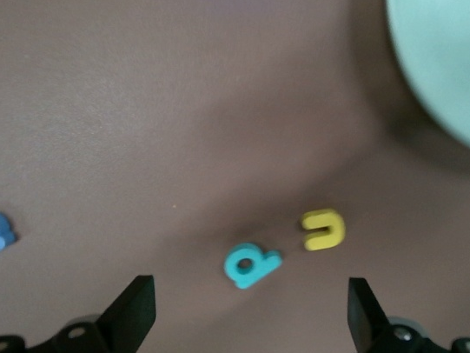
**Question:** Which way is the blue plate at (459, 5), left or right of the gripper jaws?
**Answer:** right

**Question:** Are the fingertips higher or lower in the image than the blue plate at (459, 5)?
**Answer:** lower

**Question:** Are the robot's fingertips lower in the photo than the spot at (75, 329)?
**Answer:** no

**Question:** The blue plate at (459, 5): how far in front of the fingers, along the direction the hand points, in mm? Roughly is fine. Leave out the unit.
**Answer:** 46

